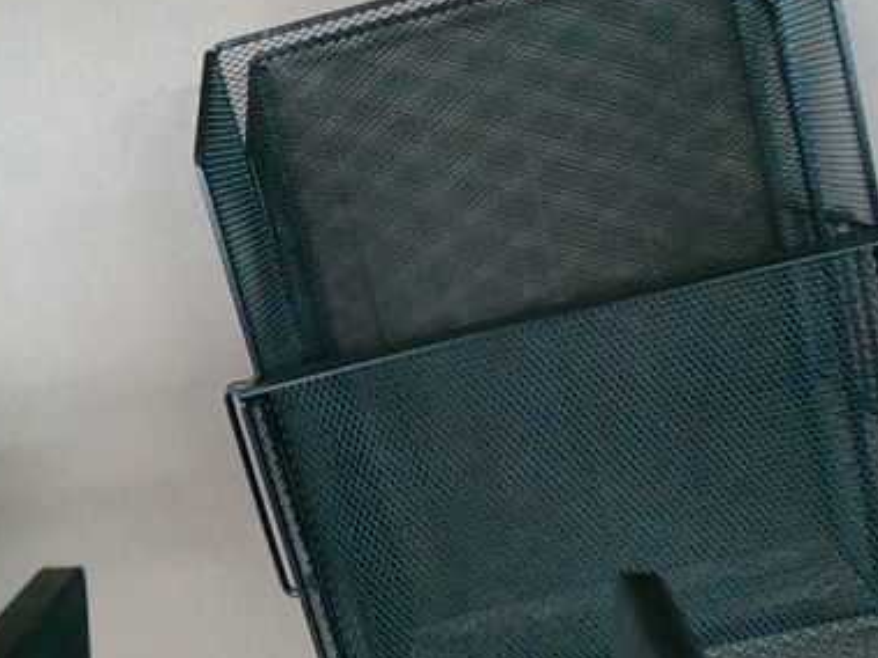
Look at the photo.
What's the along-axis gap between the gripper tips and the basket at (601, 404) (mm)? ~300 mm
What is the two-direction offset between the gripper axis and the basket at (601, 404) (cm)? right 10.9 cm and down 4.7 cm
